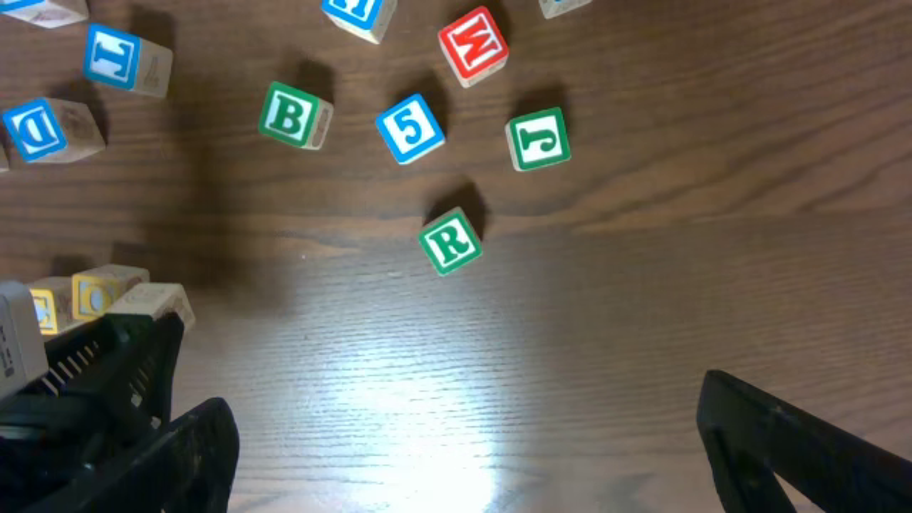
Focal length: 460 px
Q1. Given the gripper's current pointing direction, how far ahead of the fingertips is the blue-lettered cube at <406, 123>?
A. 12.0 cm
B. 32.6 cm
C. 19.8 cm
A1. C

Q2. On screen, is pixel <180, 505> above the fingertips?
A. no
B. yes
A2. A

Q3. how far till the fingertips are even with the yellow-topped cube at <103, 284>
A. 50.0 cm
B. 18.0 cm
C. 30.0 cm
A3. B

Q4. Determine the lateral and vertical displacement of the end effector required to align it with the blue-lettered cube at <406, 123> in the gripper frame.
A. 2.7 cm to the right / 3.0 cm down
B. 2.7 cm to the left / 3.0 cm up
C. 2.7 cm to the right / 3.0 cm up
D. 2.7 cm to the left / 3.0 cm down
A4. B

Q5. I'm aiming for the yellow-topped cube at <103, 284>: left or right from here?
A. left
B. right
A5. A

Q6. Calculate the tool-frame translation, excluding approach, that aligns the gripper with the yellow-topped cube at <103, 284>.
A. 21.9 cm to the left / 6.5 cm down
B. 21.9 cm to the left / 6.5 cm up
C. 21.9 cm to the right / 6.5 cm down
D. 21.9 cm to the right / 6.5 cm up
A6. A

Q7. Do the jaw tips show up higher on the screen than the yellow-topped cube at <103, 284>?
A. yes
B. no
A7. B

